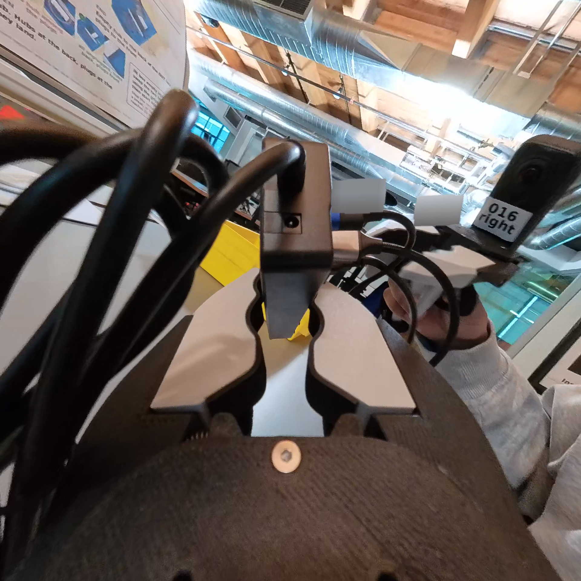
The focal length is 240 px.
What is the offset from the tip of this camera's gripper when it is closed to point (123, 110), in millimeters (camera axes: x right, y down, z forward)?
(-227, -238, 189)

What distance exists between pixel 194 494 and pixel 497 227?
0.30 m

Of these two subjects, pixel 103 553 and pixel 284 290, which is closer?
pixel 103 553

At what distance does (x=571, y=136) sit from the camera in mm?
1935

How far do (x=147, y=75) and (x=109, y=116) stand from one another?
98mm

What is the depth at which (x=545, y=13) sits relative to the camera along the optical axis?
2.02 m

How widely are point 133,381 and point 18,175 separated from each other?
501mm

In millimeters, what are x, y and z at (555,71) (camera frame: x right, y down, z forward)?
(2457, -2033, 2260)

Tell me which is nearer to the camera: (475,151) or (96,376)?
(96,376)

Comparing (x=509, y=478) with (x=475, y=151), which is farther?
(x=475, y=151)

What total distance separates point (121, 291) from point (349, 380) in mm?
302

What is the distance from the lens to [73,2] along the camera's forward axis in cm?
26.7

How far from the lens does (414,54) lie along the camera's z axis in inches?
86.38

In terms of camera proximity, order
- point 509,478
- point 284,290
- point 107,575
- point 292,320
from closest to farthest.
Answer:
point 107,575
point 284,290
point 292,320
point 509,478

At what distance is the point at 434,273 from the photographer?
0.15m

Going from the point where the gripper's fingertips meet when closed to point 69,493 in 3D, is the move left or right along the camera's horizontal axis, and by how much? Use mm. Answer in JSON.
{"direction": "left", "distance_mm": 42}

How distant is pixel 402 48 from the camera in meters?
2.22

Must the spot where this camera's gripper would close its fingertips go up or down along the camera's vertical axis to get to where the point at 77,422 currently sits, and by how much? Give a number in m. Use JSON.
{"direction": "down", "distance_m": 0.034}

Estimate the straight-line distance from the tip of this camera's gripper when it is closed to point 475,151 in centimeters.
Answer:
452.2

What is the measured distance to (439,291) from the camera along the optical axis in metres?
0.18

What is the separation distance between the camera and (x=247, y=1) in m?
2.62

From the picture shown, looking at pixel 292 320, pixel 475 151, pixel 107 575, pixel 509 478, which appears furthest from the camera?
pixel 475 151

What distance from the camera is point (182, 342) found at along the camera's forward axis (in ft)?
0.27

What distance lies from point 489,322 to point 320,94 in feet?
19.33

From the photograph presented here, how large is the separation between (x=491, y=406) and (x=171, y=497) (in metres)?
0.35

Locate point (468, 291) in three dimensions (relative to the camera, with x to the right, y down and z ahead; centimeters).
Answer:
(15.3, 0.1, 21.0)

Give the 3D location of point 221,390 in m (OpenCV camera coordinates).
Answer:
(-0.019, 0.027, 0.067)
